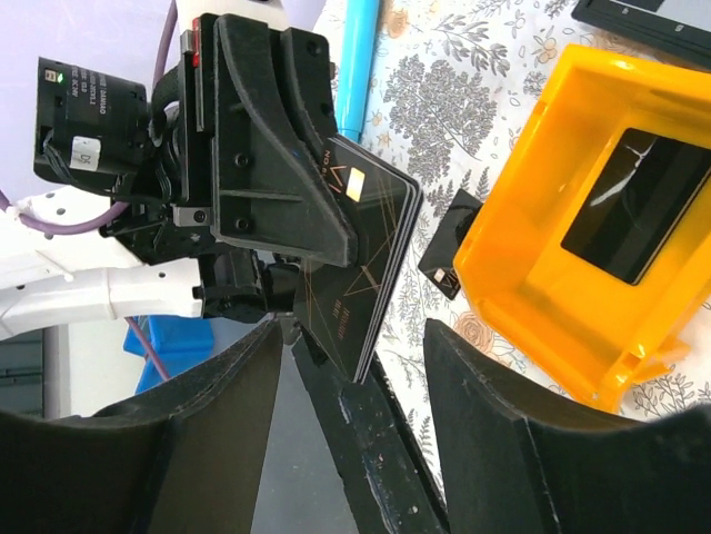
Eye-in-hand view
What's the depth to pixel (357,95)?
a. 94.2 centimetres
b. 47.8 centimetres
b
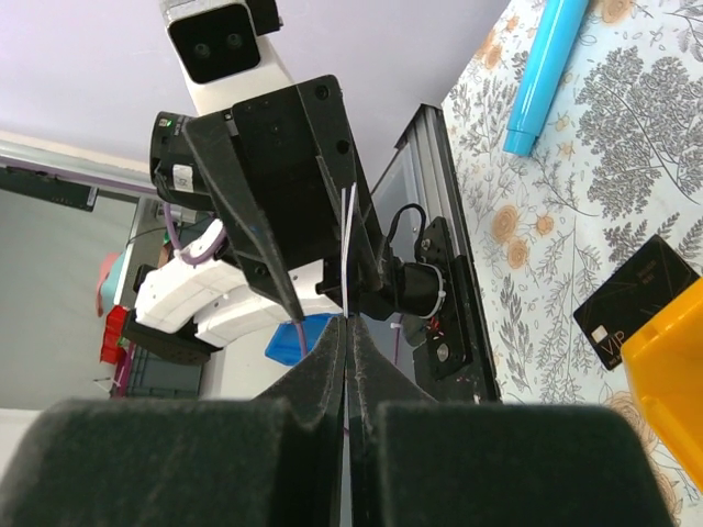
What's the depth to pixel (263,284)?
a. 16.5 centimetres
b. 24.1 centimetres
b
